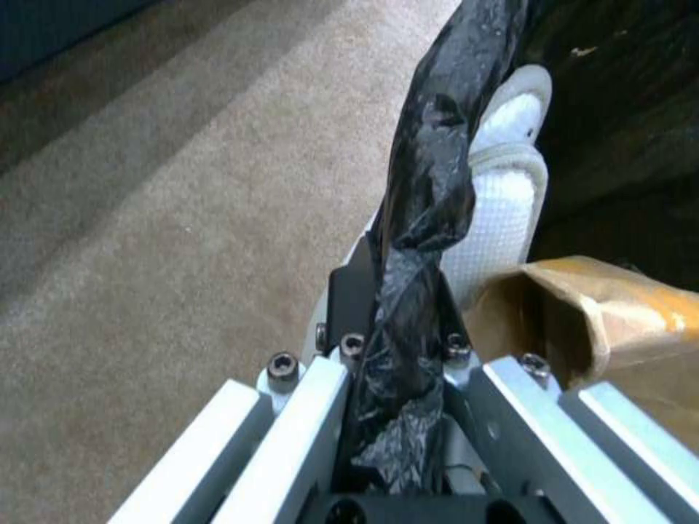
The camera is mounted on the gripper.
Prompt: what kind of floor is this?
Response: it looks like a beige or tan carpet.

Prompt: Which of the point at [277, 493] and the black bag at pixel [423, 218] is the camera farther from?
Response: the black bag at pixel [423, 218]

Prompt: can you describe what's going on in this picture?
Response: a gripper with silvery metal parts is holding a twisted piece of shiny black plastic over a tan carpet. behind it there's a white padded-looking item, and to the right is an open brown paper bag or package next to a dark area. a dark blue surface shows in the top left corner.

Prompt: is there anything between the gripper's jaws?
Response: yes, there is

Prompt: Let me know the depth of the point at [56, 100].
Response: about 50.8 centimetres

